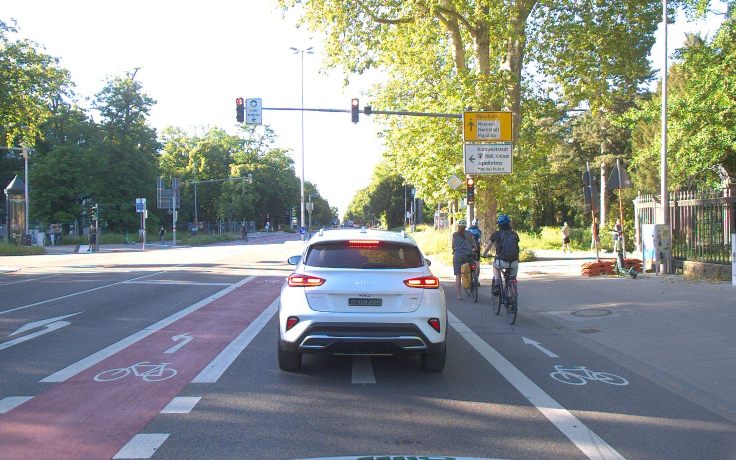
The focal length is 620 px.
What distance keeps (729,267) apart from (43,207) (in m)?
59.4

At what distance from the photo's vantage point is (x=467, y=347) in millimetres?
8059

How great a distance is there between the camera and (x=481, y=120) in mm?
22318

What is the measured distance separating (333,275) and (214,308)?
600 cm

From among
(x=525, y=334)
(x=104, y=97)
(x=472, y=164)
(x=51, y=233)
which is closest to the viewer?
(x=525, y=334)

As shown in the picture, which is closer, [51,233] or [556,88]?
[556,88]

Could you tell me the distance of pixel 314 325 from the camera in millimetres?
6080

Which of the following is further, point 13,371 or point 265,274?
point 265,274

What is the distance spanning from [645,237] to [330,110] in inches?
455

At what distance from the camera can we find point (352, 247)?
21.1 ft

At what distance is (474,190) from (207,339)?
19132 millimetres

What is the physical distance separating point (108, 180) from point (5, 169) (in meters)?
17.5

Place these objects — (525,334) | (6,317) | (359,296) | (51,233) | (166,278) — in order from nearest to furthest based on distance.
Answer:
(359,296) → (525,334) → (6,317) → (166,278) → (51,233)

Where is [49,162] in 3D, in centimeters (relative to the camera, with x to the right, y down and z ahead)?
(-3035, -569, 5782)

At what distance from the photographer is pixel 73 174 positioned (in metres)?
58.7

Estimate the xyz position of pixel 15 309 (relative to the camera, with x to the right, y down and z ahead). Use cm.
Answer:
(-650, 145, 1124)

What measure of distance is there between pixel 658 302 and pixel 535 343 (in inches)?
160

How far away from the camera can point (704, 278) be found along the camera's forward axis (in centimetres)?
1406

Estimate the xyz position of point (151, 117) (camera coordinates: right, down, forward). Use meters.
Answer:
(-24.45, -11.44, 68.06)

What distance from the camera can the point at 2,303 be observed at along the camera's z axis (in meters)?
12.4

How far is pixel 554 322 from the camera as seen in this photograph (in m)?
10.4

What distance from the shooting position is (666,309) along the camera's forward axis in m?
10.6

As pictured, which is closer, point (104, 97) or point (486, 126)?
point (486, 126)
